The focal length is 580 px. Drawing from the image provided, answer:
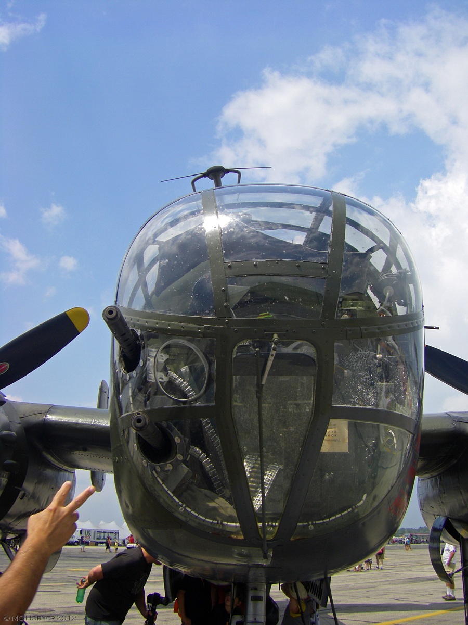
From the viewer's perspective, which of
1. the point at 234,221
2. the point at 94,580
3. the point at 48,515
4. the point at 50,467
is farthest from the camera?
the point at 50,467

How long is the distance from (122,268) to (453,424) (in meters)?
4.41

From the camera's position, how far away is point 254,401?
3.84 metres

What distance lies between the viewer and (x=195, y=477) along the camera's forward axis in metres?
3.93

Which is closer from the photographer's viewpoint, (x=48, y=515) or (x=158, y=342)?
(x=48, y=515)

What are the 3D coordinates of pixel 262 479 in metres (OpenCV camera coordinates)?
(0.19, 1.08, 3.72)

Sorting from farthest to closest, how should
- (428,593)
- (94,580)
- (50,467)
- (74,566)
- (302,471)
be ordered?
(74,566) → (428,593) → (50,467) → (94,580) → (302,471)

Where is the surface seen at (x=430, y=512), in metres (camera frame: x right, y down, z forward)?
(2.67, 2.72, 7.85)

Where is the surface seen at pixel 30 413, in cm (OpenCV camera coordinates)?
(-254, 127, 722)

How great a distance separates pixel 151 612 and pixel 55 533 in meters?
4.68

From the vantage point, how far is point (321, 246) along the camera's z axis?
4336mm

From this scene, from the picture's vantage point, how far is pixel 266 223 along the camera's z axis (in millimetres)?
4602

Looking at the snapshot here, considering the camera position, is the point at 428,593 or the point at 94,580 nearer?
the point at 94,580

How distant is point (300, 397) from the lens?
3826 millimetres

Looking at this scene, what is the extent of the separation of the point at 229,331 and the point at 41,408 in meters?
4.48

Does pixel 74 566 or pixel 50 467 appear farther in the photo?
pixel 74 566

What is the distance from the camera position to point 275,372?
12.5ft

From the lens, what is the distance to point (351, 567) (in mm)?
4293

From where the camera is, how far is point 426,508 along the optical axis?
7.86m

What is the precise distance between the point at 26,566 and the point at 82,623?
7.95 metres

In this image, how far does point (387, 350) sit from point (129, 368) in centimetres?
193

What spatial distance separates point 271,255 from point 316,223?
651 mm

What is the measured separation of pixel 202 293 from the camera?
13.4 ft
